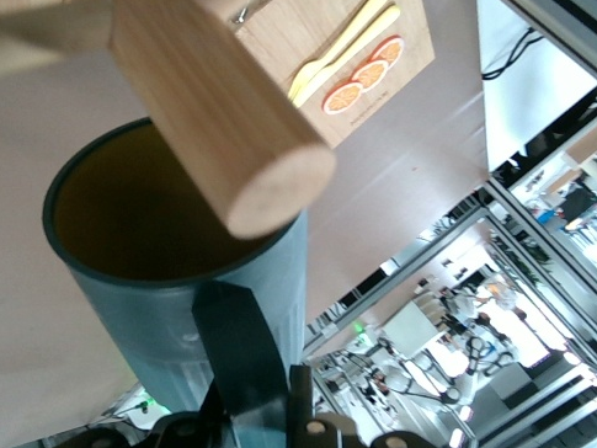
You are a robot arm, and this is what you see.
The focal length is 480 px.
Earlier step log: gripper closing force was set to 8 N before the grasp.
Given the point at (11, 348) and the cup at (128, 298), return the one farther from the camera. the point at (11, 348)
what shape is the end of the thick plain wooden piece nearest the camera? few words Round, like a cylinder end
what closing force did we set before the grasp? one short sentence The closing force was set to 8 N.
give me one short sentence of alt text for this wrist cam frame A robot gripper at the handle of a blue-grey mug, with a thick wooden piece over its rim and a board with orange slices behind.
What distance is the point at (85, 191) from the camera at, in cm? 15.6 cm
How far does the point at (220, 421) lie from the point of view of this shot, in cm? 12.8 cm
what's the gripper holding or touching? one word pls Mug
